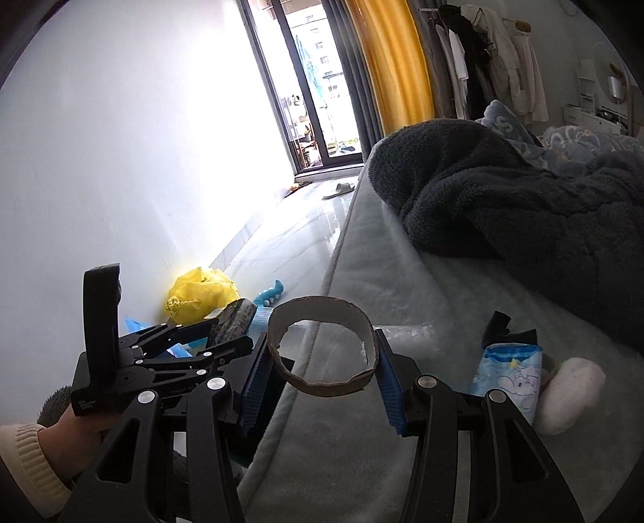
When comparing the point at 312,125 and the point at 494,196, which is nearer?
the point at 494,196

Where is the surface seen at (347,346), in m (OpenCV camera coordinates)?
(0.026, 0.075, 0.240)

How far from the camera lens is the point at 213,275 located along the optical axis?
1097 mm

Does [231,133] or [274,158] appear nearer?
[231,133]

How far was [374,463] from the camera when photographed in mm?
138

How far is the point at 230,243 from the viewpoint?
1424 mm

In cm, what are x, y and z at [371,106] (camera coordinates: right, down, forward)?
(36.8, -121.0, 150.4)

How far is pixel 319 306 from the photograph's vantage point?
0.122 m

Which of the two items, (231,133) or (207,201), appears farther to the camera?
(231,133)

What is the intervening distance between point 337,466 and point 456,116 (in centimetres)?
194.8

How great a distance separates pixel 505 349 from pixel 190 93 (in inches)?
65.42

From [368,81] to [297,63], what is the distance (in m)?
0.788

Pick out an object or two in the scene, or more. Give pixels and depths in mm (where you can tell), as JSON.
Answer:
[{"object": "white wad", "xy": [568, 394]}, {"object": "cardboard roll core", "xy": [322, 350], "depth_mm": 250}]

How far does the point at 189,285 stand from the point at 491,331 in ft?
3.564

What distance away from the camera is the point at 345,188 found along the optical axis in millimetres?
1792

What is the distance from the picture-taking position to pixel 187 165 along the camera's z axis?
108.1 cm

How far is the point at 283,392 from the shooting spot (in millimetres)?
221

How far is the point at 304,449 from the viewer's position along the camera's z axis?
163mm
